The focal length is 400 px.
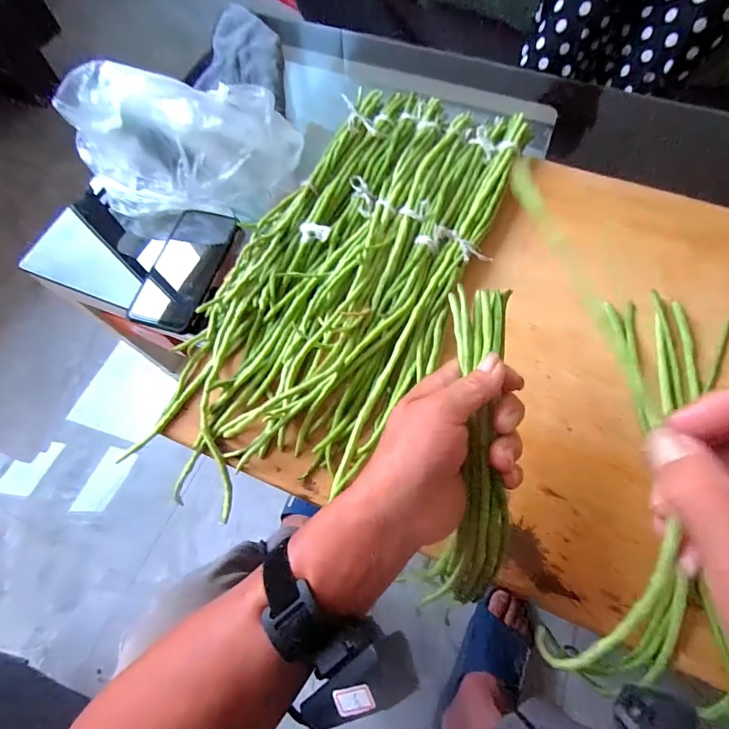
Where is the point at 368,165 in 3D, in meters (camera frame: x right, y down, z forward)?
(0.005, -0.246, 0.488)

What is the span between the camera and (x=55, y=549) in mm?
777

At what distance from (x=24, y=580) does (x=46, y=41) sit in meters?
1.470

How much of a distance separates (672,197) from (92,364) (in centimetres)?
118.4

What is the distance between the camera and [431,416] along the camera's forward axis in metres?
0.239

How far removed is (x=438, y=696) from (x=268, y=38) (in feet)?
3.695

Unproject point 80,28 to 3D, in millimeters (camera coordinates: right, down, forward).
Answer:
(-974, -1154, 1356)

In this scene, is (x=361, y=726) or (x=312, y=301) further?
(x=361, y=726)

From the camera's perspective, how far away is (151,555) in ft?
2.585

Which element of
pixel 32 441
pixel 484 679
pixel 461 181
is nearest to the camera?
pixel 461 181

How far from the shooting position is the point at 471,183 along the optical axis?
473mm

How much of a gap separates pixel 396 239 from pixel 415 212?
0.042 m

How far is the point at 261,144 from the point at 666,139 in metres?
0.784

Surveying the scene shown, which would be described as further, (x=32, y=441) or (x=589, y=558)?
(x=32, y=441)

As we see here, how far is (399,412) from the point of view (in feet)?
0.831

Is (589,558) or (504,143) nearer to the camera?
(589,558)

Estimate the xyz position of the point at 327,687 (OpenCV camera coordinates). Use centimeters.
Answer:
(-2.1, 18.8, 22.9)

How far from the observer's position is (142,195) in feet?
1.650

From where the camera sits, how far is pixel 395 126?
518mm

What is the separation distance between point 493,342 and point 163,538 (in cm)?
80.4

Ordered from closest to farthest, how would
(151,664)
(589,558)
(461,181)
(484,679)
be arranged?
(151,664)
(589,558)
(461,181)
(484,679)

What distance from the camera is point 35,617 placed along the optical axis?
0.714 m

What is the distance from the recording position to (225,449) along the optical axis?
389mm
